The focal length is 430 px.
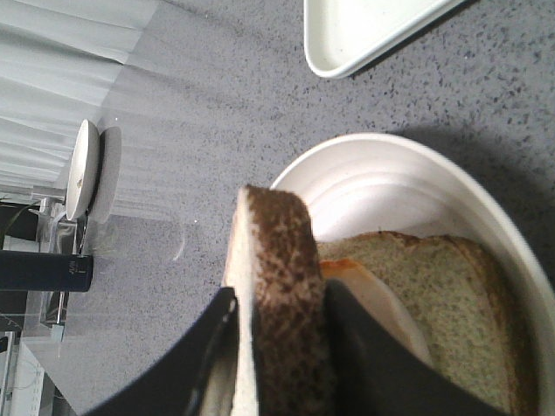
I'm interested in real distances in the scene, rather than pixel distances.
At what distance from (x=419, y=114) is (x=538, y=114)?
0.052 metres

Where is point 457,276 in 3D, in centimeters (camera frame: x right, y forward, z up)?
(5.8, 14.0, -2.2)

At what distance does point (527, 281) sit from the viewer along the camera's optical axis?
0.120m

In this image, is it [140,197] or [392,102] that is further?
[140,197]

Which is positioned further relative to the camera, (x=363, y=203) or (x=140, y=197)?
(x=140, y=197)

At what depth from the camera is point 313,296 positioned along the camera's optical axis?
9.2 centimetres

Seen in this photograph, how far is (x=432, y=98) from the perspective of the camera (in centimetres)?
18.8

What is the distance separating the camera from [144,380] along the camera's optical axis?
7.3cm

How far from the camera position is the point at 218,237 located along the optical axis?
0.344m

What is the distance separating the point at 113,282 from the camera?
619 mm

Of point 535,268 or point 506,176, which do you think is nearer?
point 535,268

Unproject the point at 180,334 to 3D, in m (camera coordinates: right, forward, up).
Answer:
(-0.084, 0.377, -0.110)

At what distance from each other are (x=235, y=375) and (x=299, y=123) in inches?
7.63

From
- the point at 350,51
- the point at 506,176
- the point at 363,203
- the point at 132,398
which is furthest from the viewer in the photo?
the point at 350,51

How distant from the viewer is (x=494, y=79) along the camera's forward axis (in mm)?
165

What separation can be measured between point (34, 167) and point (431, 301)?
147.2 cm

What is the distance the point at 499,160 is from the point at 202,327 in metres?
0.126

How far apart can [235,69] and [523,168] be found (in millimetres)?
270

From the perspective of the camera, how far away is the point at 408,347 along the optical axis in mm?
149

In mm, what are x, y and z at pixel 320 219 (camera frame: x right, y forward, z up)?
(22, 225, -6)

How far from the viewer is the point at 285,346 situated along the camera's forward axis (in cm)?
8.7

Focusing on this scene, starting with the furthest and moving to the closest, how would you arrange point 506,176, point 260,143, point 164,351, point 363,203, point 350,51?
point 164,351
point 260,143
point 350,51
point 363,203
point 506,176

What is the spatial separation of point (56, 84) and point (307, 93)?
790 millimetres
